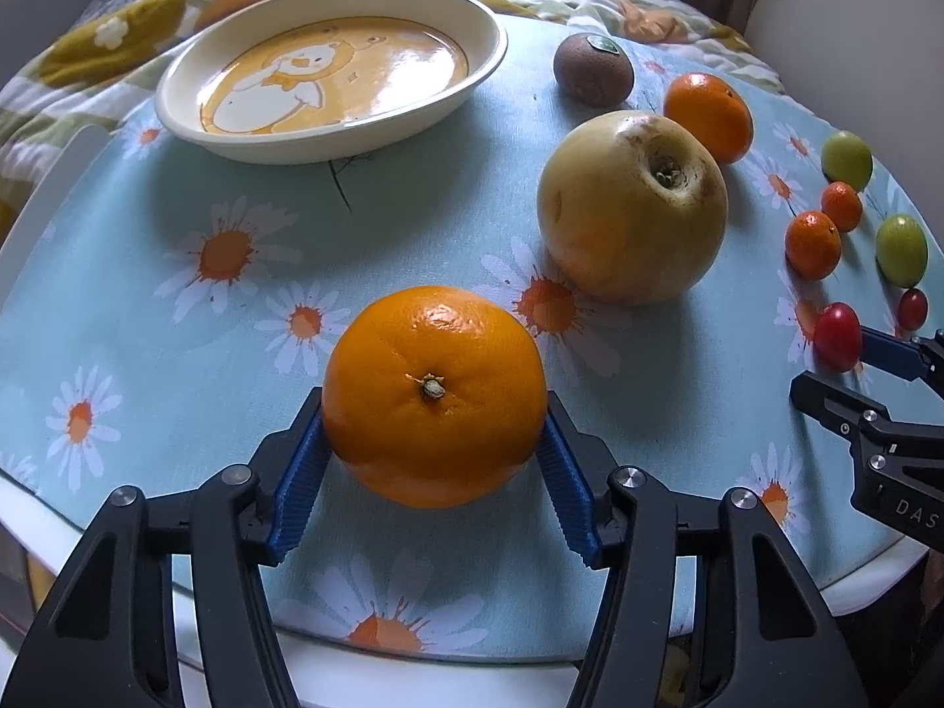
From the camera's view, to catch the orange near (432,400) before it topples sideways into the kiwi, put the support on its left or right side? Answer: right
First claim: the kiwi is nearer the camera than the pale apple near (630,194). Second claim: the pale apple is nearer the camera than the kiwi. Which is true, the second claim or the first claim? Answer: the second claim
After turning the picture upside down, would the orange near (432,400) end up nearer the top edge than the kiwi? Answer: yes
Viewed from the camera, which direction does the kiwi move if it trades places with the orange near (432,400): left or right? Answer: left
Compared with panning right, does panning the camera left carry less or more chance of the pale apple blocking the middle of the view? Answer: less
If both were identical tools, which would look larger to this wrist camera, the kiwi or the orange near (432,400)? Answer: the orange
